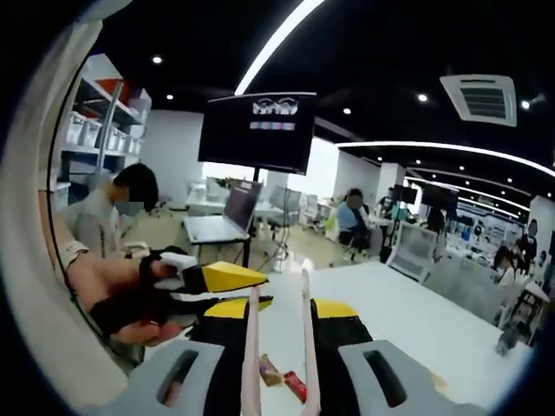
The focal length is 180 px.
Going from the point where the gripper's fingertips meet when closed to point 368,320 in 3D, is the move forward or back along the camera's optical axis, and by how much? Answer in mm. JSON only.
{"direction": "forward", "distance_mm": 360}

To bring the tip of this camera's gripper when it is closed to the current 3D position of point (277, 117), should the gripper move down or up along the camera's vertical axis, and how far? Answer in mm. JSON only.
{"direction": "up", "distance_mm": 458}

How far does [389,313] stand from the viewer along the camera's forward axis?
523mm

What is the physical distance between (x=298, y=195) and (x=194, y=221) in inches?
91.46

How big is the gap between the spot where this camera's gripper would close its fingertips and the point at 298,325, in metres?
0.418

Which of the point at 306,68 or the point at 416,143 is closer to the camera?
the point at 306,68

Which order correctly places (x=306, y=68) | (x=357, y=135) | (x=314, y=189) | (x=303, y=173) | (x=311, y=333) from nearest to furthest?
(x=311, y=333)
(x=303, y=173)
(x=306, y=68)
(x=357, y=135)
(x=314, y=189)

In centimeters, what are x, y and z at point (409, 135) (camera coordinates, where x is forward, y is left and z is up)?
(302.2, -282.6, 173.6)

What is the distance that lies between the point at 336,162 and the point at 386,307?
17.934ft

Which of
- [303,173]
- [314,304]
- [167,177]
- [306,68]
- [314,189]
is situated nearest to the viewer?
[314,304]

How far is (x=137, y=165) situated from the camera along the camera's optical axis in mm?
675

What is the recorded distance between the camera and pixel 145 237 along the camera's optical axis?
228.2cm

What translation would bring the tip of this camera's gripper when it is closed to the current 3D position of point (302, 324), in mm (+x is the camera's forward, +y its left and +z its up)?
(332, -50, -261)

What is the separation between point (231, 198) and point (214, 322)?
979 millimetres

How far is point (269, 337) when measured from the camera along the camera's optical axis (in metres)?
0.391

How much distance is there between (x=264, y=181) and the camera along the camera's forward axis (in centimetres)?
465.8

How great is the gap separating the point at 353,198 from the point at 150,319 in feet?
8.546

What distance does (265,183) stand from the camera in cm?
486.7

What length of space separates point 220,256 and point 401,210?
351.8cm

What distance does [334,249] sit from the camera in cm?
357.0

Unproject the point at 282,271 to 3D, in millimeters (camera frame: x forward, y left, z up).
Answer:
(2307, -20, -740)

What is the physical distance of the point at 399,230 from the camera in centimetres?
163.2

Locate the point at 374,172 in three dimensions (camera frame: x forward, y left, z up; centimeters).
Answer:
(603.1, -343.9, 154.2)

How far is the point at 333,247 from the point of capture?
3646 mm

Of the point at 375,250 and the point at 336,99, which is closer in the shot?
the point at 375,250

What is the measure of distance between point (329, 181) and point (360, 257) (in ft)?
10.523

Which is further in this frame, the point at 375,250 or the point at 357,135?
the point at 357,135
